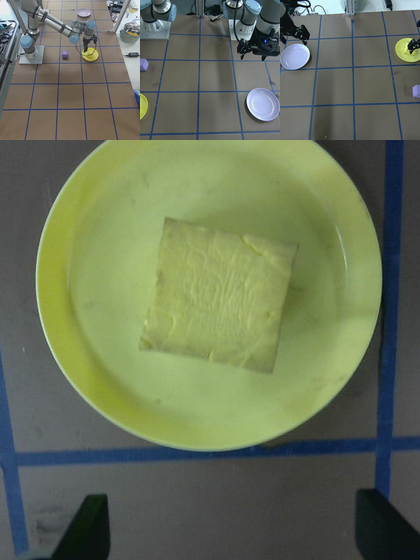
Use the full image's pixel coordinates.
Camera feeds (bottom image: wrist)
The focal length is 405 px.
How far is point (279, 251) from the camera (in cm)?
17.2
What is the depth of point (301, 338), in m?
0.235
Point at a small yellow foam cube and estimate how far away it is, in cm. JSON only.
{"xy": [218, 295], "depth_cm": 17.5}
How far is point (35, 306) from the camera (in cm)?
23.5
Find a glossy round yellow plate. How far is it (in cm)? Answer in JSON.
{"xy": [92, 395], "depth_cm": 22.7}
